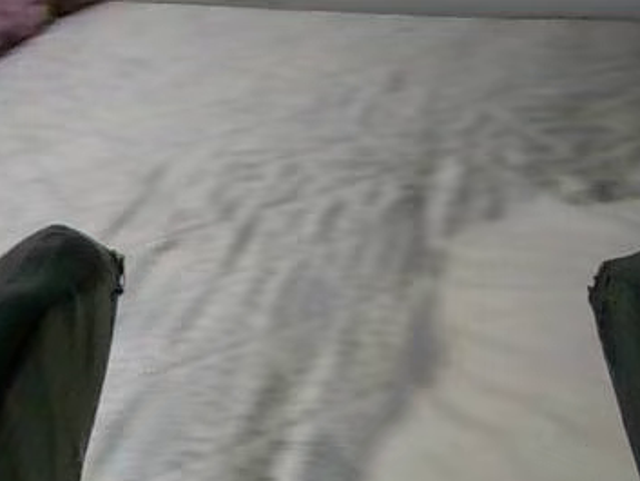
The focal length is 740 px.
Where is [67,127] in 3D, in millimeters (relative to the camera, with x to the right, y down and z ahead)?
(-349, -156, 1005)

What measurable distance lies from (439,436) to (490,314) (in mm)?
97

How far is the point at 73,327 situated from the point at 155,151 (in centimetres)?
88.3

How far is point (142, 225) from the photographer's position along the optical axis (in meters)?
0.798

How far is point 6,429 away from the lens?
0.064 m

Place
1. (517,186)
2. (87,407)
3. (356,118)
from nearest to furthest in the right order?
(87,407), (517,186), (356,118)

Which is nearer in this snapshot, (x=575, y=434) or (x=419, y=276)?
(x=575, y=434)

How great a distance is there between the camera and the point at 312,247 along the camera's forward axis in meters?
0.757

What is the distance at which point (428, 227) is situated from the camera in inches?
30.63

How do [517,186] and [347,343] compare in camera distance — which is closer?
[347,343]

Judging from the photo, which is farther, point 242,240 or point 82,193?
point 82,193

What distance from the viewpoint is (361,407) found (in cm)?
58.3

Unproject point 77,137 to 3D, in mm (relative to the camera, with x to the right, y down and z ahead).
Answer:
(-327, -140, 978)

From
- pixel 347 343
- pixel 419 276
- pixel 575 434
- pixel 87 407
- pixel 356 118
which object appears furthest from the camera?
pixel 356 118

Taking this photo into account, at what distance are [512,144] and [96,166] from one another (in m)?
0.518

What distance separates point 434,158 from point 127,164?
0.379m

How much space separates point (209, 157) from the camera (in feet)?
3.005

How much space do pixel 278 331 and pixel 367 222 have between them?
18.9cm

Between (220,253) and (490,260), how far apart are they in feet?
1.052

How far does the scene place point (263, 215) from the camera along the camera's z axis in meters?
0.809

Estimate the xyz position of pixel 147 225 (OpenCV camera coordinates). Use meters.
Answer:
(-0.188, -0.016, 0.797)

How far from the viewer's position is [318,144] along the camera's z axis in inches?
36.83

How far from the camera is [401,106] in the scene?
101.2 centimetres
